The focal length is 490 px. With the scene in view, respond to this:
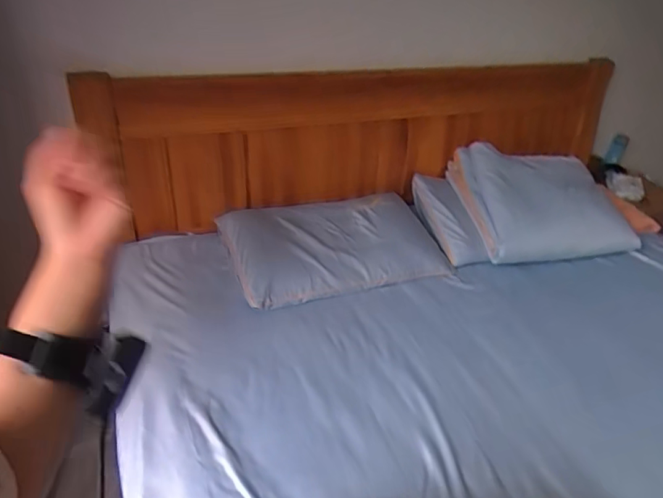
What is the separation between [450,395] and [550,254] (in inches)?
24.30

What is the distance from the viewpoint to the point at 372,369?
1.179 m

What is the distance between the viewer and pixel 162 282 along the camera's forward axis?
130.3cm

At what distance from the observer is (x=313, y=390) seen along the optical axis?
1.121m

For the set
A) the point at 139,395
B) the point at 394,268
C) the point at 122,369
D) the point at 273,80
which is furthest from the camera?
the point at 394,268

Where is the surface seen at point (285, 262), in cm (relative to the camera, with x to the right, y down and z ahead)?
(-12.9, 3.7, 139.1)

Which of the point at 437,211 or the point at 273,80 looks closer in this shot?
the point at 273,80

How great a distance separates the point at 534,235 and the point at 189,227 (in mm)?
1084

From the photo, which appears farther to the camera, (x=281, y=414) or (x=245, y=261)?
(x=245, y=261)

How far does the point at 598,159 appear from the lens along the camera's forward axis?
2.015 meters

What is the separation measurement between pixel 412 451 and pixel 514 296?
0.623 metres

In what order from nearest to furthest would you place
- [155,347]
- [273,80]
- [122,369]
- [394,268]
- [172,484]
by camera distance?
1. [122,369]
2. [172,484]
3. [155,347]
4. [273,80]
5. [394,268]

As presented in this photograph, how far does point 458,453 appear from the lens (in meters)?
1.117

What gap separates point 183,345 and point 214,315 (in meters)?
0.109

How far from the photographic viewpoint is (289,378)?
113.5cm

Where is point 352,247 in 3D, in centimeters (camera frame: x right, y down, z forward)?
(6.0, -0.4, 143.5)

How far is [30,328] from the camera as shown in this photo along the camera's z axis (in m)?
0.401

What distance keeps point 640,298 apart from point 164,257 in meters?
1.350

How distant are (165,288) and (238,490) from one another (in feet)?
1.868

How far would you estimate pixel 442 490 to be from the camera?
968 millimetres

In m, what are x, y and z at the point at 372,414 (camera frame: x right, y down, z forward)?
(0.090, 0.364, 1.085)

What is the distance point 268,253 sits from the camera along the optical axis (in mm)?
1382

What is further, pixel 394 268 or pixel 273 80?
pixel 394 268
